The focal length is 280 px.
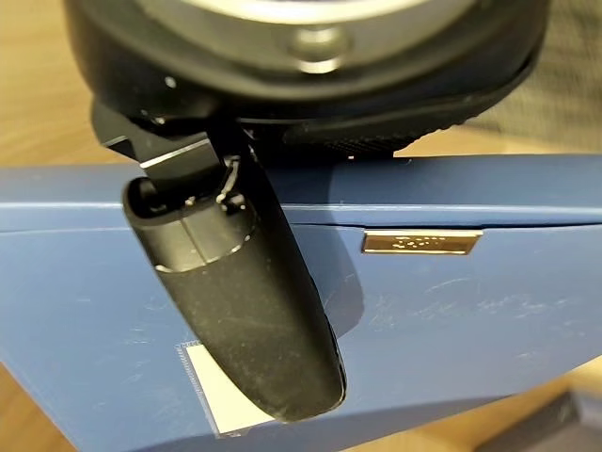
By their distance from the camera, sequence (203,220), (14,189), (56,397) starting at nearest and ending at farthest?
1. (203,220)
2. (14,189)
3. (56,397)

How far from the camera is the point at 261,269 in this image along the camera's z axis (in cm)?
5.8

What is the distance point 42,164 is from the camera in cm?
20.6

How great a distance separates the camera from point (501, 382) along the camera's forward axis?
16.4 centimetres

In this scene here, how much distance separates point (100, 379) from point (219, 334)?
103 mm

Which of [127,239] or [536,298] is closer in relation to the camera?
[127,239]

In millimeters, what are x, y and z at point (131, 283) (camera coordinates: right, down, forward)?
(-55, 16, 92)

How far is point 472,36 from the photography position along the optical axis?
42 millimetres

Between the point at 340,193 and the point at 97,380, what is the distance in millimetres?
135

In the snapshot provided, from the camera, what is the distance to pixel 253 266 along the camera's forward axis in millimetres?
57

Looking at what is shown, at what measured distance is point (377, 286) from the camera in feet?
0.34

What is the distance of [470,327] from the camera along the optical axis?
0.12 m

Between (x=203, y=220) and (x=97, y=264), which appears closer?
(x=203, y=220)

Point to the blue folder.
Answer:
(489, 311)

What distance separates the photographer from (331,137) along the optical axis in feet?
0.20

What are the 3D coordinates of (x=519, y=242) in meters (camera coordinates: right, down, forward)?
(0.073, 0.003, 0.094)

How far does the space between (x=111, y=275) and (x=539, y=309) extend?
6.51 inches

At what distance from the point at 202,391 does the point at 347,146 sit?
12.7 cm
